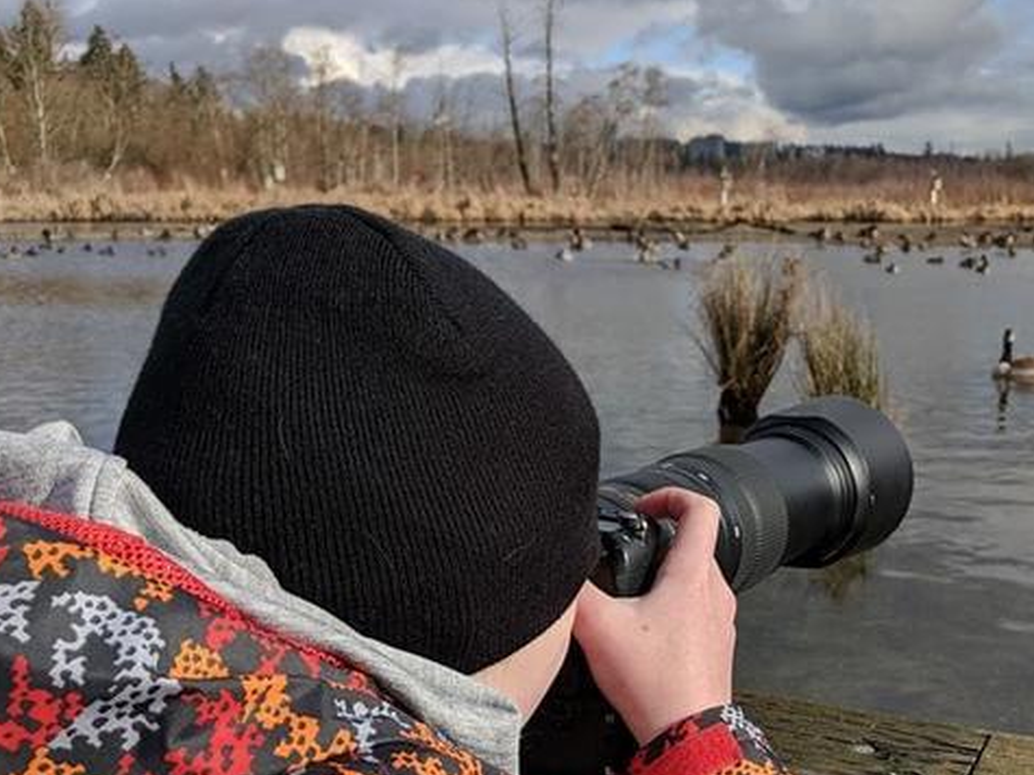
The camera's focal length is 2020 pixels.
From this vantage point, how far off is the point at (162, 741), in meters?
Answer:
0.806 m
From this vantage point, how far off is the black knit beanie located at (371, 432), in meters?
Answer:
0.907 m
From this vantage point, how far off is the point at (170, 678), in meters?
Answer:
0.812 m
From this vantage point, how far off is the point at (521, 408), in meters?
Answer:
0.945 m
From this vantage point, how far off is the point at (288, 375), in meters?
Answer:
0.906 m
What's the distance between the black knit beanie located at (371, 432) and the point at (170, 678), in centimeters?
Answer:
15.5 cm
